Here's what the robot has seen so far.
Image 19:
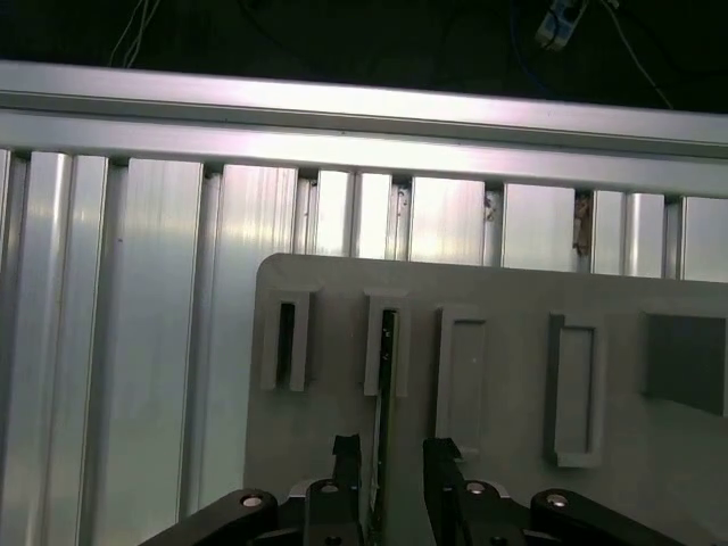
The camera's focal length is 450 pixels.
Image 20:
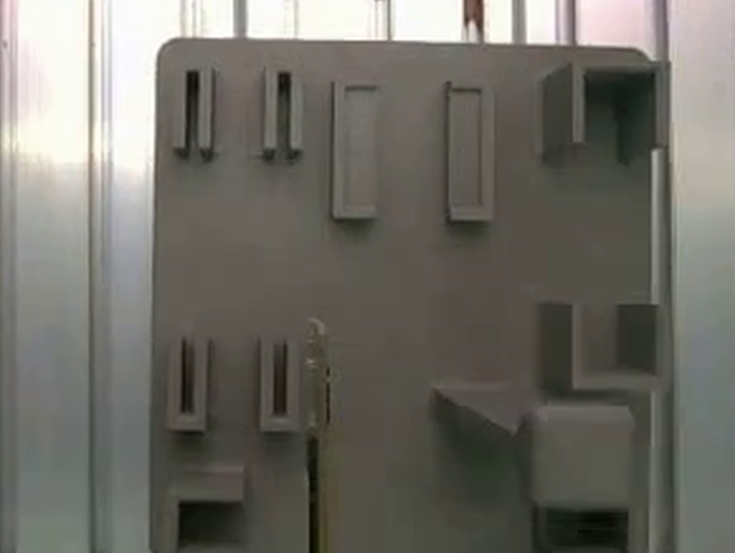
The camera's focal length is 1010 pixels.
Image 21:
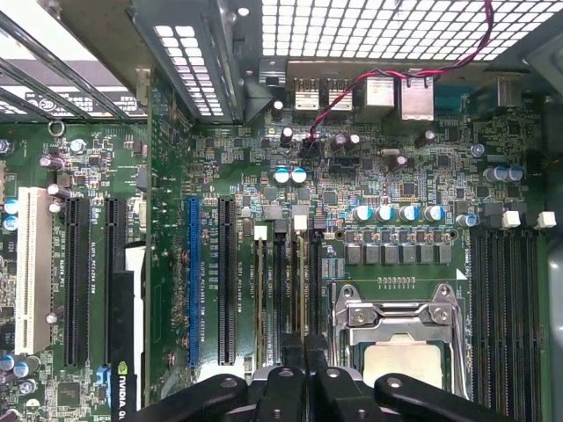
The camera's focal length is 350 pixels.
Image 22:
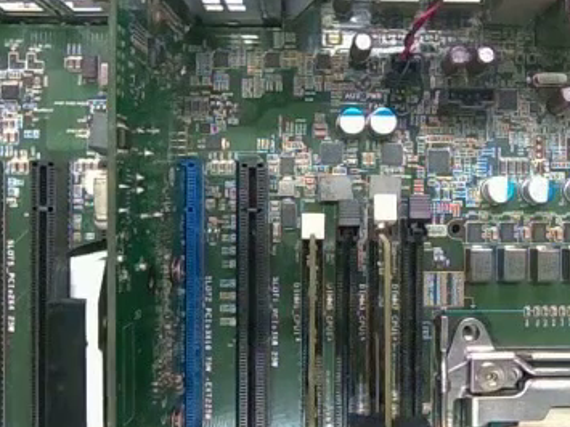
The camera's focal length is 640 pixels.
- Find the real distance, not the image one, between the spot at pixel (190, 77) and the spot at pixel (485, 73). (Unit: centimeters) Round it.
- 9 centimetres
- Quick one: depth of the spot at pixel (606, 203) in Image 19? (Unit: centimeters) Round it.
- 20 centimetres
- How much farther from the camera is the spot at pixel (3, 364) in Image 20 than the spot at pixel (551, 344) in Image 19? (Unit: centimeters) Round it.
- 23 centimetres
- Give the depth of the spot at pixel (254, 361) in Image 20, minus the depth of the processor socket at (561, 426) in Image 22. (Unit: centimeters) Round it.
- 22 centimetres
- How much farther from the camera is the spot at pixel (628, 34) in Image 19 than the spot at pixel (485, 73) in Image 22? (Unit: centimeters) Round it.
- 86 centimetres
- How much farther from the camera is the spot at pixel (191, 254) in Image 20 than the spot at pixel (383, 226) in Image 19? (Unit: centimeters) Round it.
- 22 centimetres
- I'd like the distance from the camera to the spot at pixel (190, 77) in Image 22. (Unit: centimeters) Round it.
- 20 centimetres
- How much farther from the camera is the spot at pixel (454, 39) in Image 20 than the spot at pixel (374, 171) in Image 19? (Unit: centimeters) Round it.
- 24 centimetres
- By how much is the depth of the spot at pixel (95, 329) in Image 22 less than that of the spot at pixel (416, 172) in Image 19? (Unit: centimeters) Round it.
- 6 centimetres
